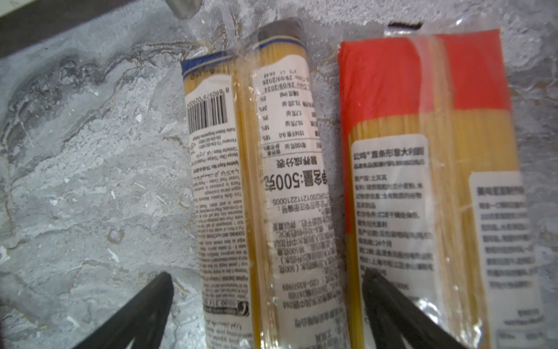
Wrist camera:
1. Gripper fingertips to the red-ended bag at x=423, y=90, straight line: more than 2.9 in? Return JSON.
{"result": true}
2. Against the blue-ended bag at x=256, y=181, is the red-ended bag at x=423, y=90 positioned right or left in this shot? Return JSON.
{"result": "right"}
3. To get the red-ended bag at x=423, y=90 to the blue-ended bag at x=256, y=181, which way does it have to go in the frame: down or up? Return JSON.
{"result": "down"}
